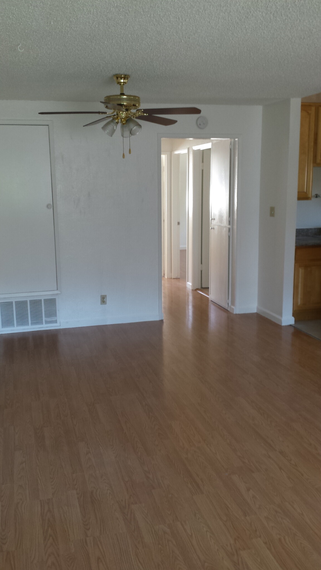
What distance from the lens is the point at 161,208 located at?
5402mm

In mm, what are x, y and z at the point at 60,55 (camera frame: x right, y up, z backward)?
(-686, 1574, -3229)

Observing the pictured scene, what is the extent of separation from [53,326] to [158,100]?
274 centimetres

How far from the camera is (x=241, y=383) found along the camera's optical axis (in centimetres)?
383

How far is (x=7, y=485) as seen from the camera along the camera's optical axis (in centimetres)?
253

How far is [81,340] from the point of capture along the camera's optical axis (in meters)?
4.98

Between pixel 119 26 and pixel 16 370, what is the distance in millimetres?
2872

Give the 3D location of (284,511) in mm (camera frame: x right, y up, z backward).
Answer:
(606, -1105, -2301)

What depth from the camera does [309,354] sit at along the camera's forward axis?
4.46 m

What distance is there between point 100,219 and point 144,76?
1.80 meters

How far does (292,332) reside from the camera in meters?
5.09

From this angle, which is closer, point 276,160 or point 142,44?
point 142,44

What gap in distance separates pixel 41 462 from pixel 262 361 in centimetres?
228

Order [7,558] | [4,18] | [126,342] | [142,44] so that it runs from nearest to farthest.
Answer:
1. [7,558]
2. [4,18]
3. [142,44]
4. [126,342]

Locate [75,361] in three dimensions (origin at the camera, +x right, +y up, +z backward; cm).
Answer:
(-79, -71, -439)

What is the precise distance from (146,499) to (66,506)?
16.0 inches

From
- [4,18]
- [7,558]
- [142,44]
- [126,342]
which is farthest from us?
[126,342]

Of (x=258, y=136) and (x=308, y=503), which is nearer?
(x=308, y=503)

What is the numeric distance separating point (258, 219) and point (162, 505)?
4.05 meters

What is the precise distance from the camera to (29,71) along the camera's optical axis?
3.66 meters

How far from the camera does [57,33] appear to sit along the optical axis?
279cm

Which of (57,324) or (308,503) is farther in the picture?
(57,324)

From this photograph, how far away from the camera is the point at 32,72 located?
3691 millimetres
